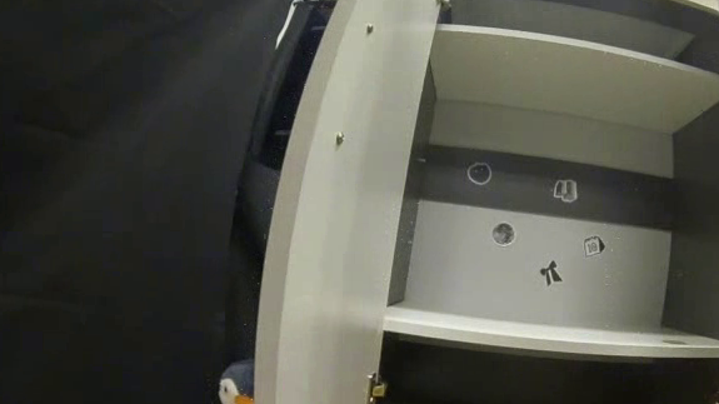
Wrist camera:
1. What distance is there between the point at (703, 365) and the white cabinet at (562, 73)? No need to be exact.
536 millimetres.
2. camera to the point at (542, 96) distance pls
No need to be exact.
622 millimetres.
3. depth of the white cabinet at (562, 73)
No need to be exact.
533 millimetres.
4. Length of the straight line joining the point at (693, 29) and the point at (250, 259)? No need to be exact.
1111 millimetres.
